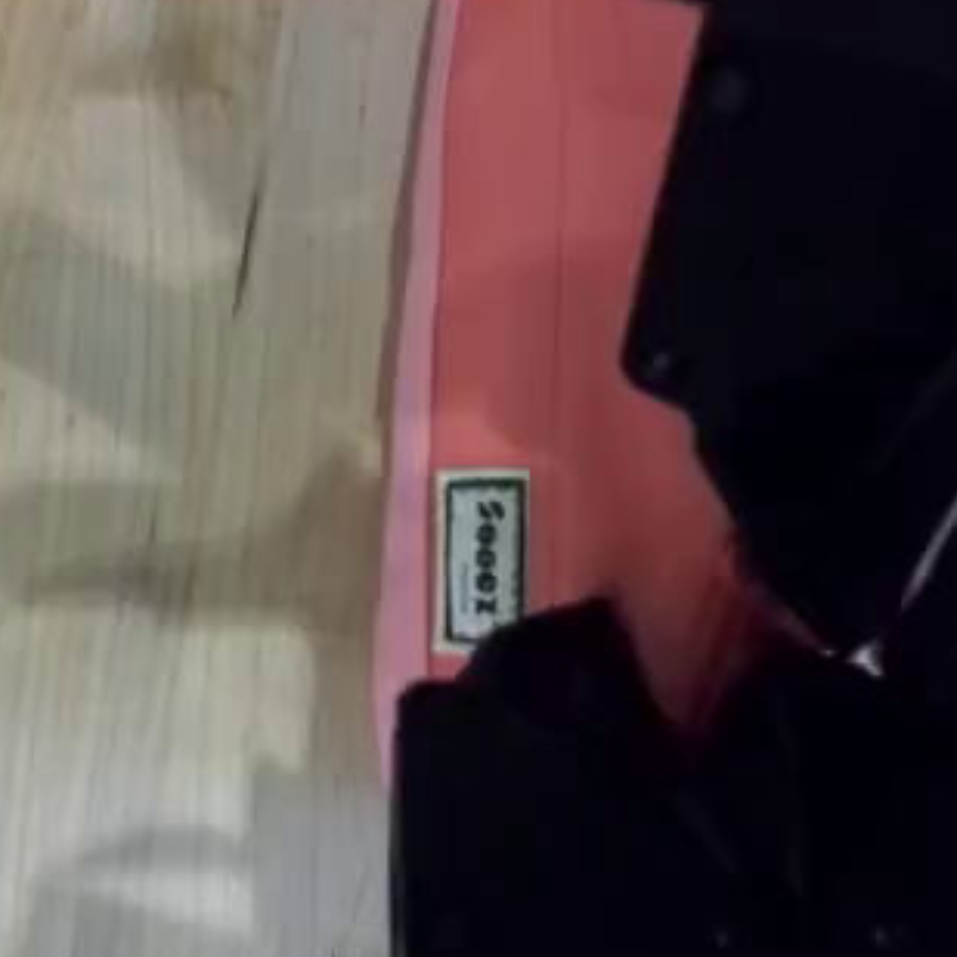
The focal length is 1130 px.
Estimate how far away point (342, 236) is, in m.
0.269
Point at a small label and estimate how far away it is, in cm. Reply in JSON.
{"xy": [481, 589], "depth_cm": 22.4}
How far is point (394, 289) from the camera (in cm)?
26.9
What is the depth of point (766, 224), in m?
0.125
